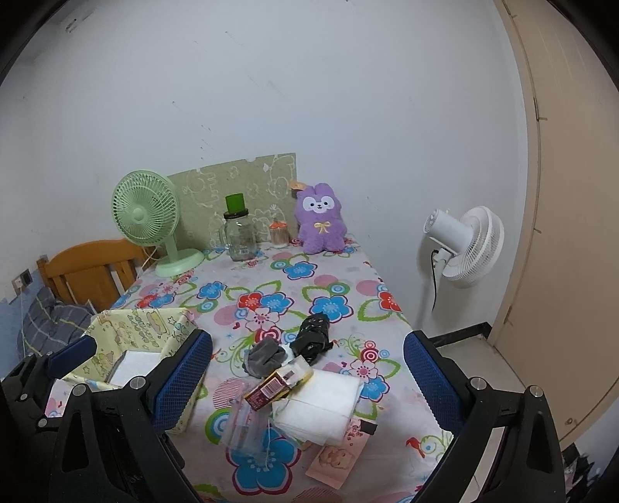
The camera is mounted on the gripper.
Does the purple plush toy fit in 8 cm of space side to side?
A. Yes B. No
B
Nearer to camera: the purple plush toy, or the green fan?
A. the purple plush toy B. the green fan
B
